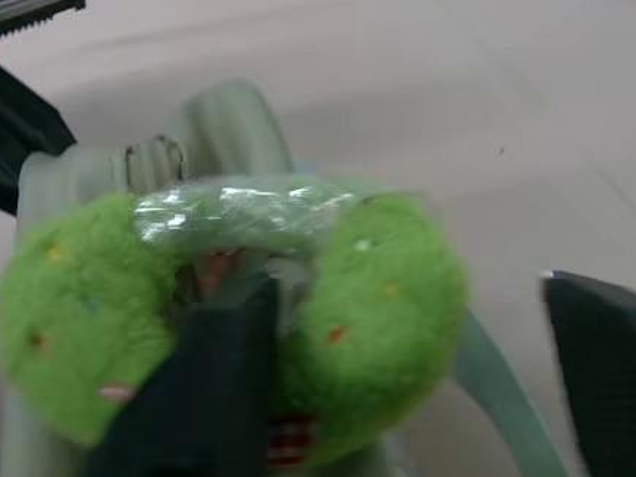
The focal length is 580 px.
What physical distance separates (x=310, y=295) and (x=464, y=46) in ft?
1.07

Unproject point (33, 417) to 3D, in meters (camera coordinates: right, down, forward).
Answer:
(-0.052, 0.033, 0.110)

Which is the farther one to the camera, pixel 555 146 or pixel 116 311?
pixel 555 146

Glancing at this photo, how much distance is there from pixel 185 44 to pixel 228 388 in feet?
1.25

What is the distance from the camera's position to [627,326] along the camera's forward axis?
74 mm

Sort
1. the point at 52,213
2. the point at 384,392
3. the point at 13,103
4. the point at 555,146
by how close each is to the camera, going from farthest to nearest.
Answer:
the point at 555,146
the point at 13,103
the point at 52,213
the point at 384,392

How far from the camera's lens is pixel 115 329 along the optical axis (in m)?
0.10

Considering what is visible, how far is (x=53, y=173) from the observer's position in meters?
0.14

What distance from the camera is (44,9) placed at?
225 mm

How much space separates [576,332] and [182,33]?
39.0cm

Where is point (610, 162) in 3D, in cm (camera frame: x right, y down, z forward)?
(16.2, -4.2, 30.9)

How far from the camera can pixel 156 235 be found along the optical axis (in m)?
0.11

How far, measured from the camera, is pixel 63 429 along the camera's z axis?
97 millimetres

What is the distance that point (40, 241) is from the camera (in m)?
0.11

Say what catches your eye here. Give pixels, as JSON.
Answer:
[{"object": "plush ring", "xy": [369, 313]}]

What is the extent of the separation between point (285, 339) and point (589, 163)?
0.885 ft

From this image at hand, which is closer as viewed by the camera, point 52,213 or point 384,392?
point 384,392

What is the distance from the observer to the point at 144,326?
0.10 meters
